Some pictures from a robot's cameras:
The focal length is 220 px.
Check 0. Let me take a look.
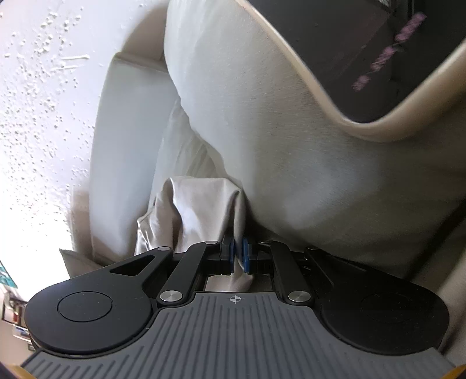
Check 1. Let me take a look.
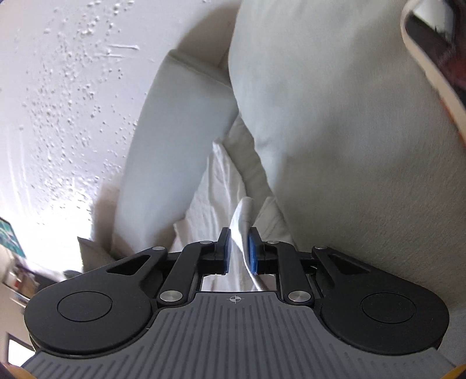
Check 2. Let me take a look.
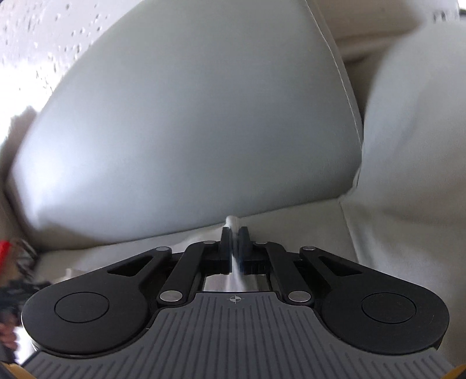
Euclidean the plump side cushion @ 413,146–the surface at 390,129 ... 24 millimetres
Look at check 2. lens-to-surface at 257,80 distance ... 135 millimetres
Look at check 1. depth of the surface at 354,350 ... 33 millimetres
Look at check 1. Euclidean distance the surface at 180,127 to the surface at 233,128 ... 149 millimetres
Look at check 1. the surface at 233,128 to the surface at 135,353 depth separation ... 450 millimetres
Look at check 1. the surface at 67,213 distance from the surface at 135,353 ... 1193 millimetres
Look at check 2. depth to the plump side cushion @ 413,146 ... 94 millimetres
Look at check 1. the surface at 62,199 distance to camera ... 793 millimetres
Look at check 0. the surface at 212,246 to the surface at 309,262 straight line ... 44 millimetres
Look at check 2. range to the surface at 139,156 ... 183 millimetres
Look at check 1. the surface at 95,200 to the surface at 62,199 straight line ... 208 millimetres
